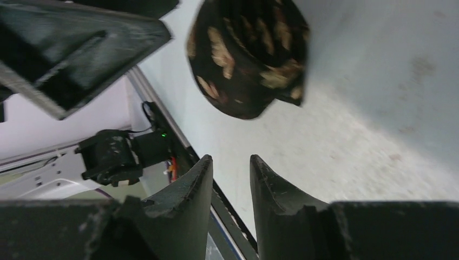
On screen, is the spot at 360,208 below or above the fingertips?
below

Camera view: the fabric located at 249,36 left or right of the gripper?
right

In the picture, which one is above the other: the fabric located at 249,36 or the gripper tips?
the fabric located at 249,36

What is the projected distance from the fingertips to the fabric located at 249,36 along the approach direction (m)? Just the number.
0.06

